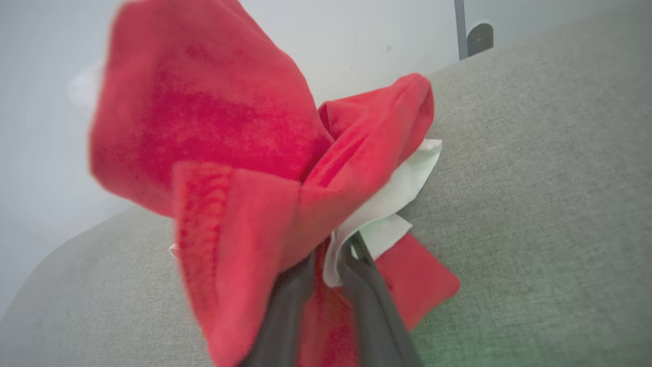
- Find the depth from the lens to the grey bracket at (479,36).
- 16.5 inches
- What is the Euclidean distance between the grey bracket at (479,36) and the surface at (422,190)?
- 16.9 inches
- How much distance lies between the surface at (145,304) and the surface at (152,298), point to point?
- 0.3 inches
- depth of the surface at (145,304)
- 8.9 inches
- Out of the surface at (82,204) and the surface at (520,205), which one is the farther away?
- The surface at (82,204)
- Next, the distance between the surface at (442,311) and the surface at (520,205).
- 2.7 inches
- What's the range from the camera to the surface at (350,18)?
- 13.8 inches
